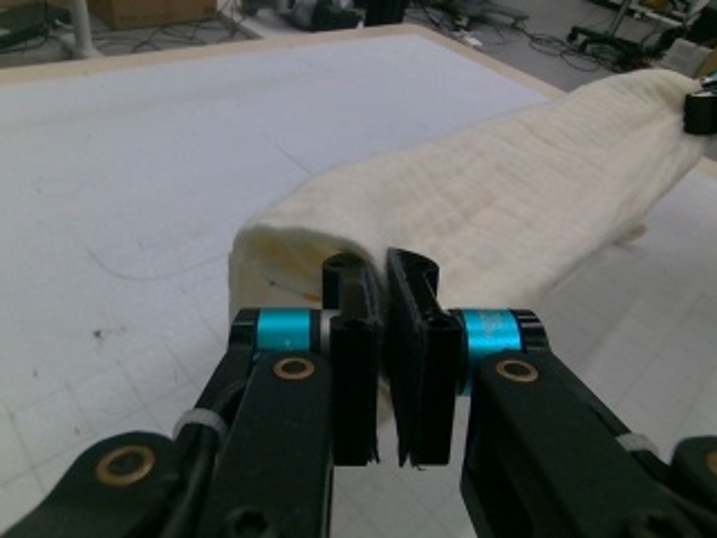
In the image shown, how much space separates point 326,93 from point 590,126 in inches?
9.84

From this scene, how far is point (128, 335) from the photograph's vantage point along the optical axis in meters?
0.20

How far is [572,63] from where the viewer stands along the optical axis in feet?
9.59

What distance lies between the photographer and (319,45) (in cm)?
50.8

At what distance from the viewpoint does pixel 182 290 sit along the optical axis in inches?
8.82

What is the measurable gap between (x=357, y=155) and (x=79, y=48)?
1.82 meters

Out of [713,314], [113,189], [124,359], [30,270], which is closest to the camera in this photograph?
[124,359]

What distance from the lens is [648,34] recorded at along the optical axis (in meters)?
3.22

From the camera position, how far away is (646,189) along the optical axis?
0.23 meters

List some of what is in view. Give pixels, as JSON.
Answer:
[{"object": "cloth", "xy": [478, 202]}]

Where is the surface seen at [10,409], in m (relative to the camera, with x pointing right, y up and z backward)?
(-0.126, -0.051, -0.166)

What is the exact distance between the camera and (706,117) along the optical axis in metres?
0.27

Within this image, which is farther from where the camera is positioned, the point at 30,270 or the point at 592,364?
the point at 592,364

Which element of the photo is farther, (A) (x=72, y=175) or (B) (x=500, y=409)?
(A) (x=72, y=175)

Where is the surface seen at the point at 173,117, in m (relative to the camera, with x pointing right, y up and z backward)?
(-0.132, 0.108, -0.340)

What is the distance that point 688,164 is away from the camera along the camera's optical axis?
0.854 ft

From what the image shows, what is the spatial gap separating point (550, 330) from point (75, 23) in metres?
1.99

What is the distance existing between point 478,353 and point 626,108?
0.23 meters
